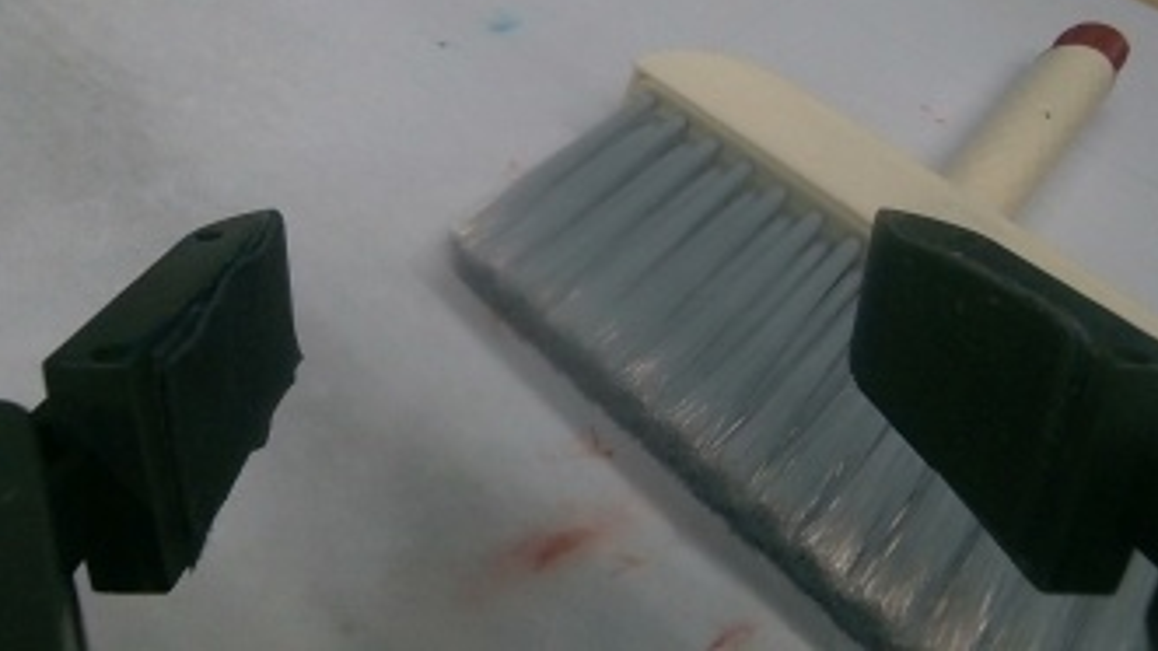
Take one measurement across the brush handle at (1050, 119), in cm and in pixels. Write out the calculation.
Actual size ≈ 1.9 cm
Edge pixels: (1017, 92), (1073, 139)
Size in the image = √((1073 - 1017)² + (139 - 92)²) = 73 px
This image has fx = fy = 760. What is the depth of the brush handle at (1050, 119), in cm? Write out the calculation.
Distance = focal length × actual size / size in the image = 760 × 1.9 / 73 = 19.8 cm
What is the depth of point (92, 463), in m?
0.07
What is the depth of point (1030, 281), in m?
0.08
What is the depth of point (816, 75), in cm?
24.3
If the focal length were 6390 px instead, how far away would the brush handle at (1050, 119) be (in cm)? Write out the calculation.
Distance = focal length × actual size / size in the image = 6390 × 1.9 / 73 = 166.3 cm
